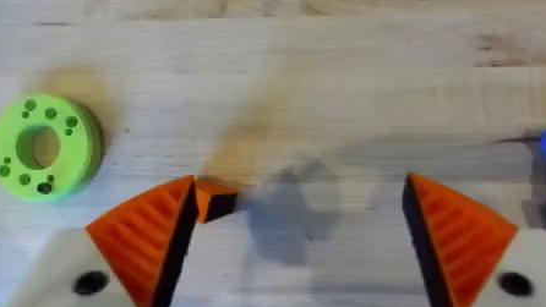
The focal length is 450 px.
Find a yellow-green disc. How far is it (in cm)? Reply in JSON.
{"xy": [37, 182], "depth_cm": 36.2}
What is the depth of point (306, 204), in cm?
36.5
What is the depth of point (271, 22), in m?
0.37
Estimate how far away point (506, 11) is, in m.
0.36
